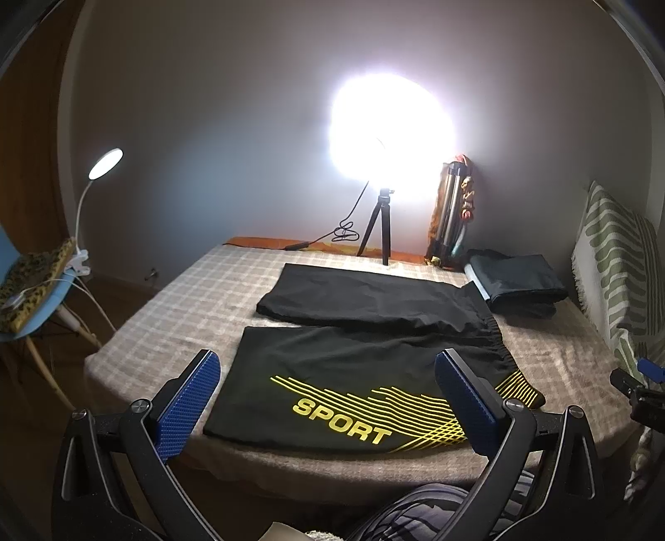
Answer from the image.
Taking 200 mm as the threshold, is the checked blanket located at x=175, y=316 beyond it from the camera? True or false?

True.

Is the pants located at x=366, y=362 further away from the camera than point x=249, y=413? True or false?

True.

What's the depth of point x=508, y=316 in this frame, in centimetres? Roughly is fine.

49 cm from the camera.

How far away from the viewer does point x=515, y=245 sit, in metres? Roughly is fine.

About 0.68 m from the camera.

